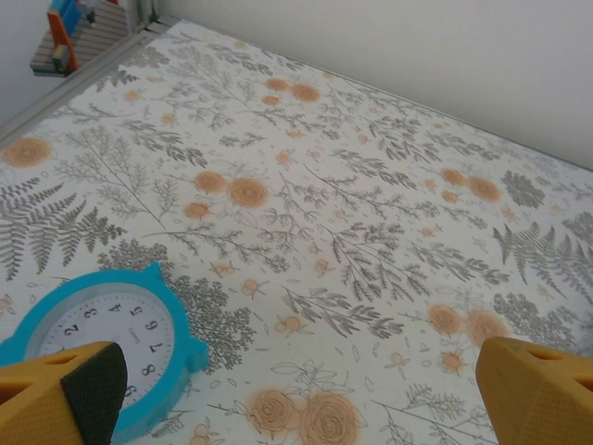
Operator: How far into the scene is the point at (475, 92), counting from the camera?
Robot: 560 mm
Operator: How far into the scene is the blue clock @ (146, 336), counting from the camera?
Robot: 247 mm
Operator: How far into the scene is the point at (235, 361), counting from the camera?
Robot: 273 mm
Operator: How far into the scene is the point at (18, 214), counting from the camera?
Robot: 309 mm
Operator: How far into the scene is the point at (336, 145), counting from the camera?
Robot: 446 mm
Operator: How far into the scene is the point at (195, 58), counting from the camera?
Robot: 500 mm
